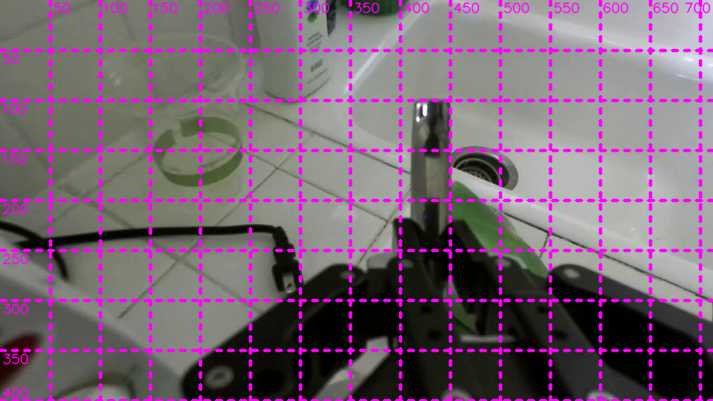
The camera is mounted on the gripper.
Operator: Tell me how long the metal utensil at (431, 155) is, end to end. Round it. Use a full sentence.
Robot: The estimated length of the metal utensil at (431, 155) is 6 cm.
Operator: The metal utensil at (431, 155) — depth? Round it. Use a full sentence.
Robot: Measured from the camera, the metal utensil at (431, 155) is 16 cm away.
